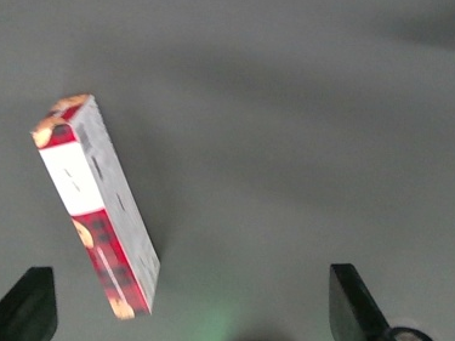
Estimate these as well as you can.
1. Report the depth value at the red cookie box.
472 mm
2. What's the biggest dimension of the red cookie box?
253 mm
